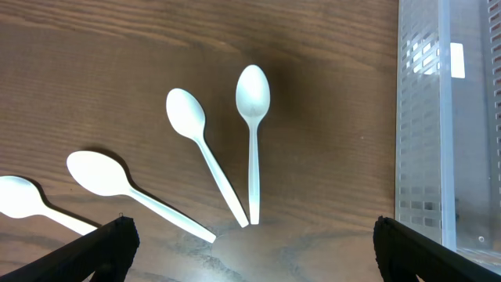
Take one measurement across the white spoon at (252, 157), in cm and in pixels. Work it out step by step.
Physical span ≈ 17.0 cm
Endpoints: (252, 65), (252, 223)
Apparent span = 223 − 65 = 158 px
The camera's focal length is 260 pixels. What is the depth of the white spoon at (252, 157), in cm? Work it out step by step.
Depth = focal length × physical span ÷ apparent span = 260 × 17.0 ÷ 158 = 28.0 cm
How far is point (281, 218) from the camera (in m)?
0.26
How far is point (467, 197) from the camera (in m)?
0.27
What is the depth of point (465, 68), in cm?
29.6
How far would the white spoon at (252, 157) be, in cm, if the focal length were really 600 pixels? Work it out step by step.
Depth = focal length × physical span ÷ apparent span = 600 × 17.0 ÷ 158 = 64.6 cm
